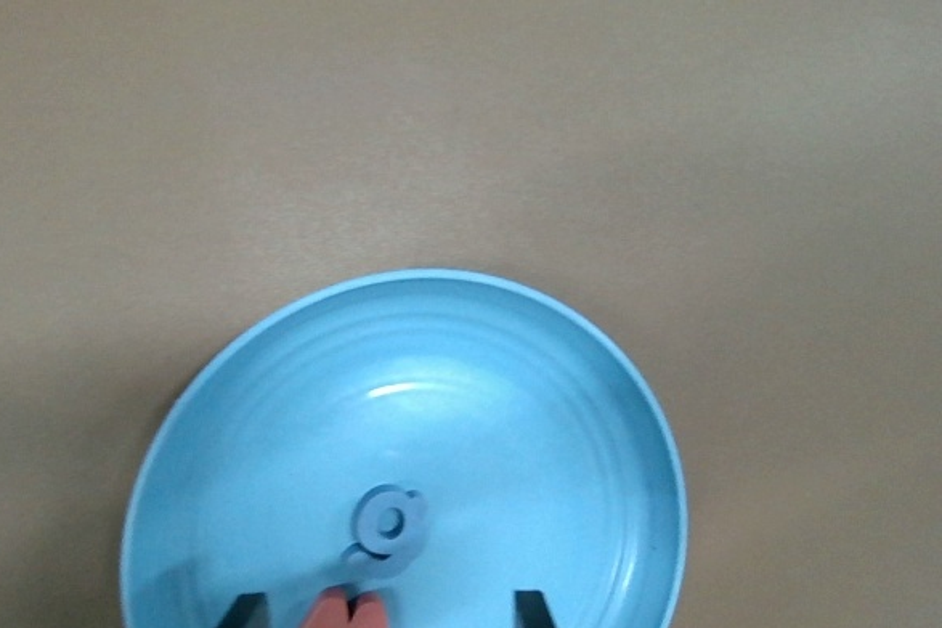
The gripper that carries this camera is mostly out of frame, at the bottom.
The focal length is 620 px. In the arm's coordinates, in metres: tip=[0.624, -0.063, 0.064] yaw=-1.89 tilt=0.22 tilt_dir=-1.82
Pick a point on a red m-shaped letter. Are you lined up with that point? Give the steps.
Red m-shaped letter: pixel (329, 622)
Where the gripper would land: (363, 539)
Offset right in the image ≈ -0.013 m
Offset up in the image ≈ -0.030 m
Image right, in the arm's axes = (cos(yaw), sin(yaw)) = (cos(-1.89), sin(-1.89)) = (-0.314, -0.949)
Image up, in the arm's axes = (-sin(yaw), cos(yaw)) = (0.949, -0.314)
Move = offset right * image right + offset up * image up = -0.013 * (-0.314, -0.949) + (-0.030) * (0.949, -0.314) = (-0.024, 0.022) m
Goal = tip + move = (0.624, -0.063) + (-0.024, 0.022) = (0.600, -0.041) m
Distance to move = sqrt((-0.024)^2 + 0.022^2) = 0.033 m
Lined up (within 0.02 m)? 0.033 >= 0.02, so no
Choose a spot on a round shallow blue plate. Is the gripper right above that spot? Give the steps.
Round shallow blue plate: pixel (462, 389)
Where the gripper would land: (363, 539)
Offset right in the image ≈ 0.038 m
Offset up in the image ≈ 0.051 m
Image right, in the arm's axes = (cos(yaw), sin(yaw)) = (cos(-1.89), sin(-1.89)) = (-0.314, -0.949)
Image up, in the arm's axes = (-sin(yaw), cos(yaw)) = (0.949, -0.314)
Move = offset right * image right + offset up * image up = 0.038 * (-0.314, -0.949) + 0.051 * (0.949, -0.314) = (0.036, -0.052) m
Goal = tip + move = (0.624, -0.063) + (0.036, -0.052) = (0.660, -0.115) m
Distance to move = sqrt(0.036^2 + (-0.052)^2) = 0.063 m
Lined up (within 0.02 m)? 0.063 >= 0.02, so no
